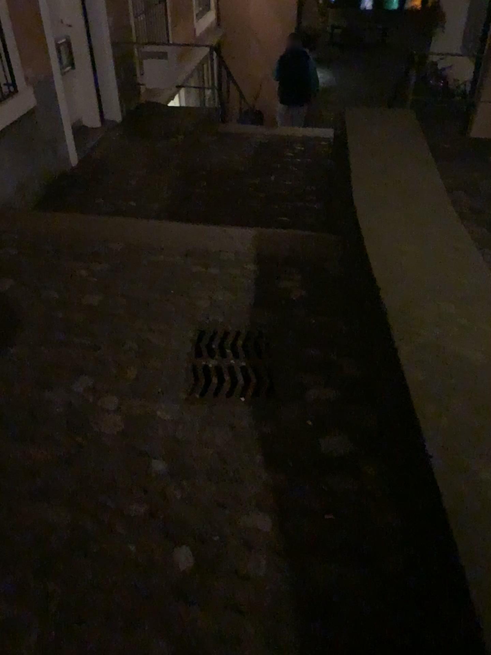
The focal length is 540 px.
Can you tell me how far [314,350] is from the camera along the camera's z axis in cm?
243

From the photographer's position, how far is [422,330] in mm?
1967

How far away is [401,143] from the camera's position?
3.35 m

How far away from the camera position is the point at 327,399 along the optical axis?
2.17 metres

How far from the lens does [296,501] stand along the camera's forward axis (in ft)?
5.84

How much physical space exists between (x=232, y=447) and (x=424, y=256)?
1173 mm

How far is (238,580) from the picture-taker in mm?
1554

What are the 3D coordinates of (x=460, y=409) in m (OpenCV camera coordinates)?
(0.65, 0.27, 1.64)

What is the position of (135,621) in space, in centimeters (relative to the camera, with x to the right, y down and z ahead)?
(-30, 82, 148)

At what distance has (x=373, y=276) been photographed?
91.2 inches

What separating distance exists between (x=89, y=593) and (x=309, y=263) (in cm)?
198

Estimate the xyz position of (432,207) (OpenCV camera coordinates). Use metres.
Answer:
(0.93, -0.56, 2.69)

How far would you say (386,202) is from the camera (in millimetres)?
2748

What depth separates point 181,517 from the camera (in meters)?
1.74
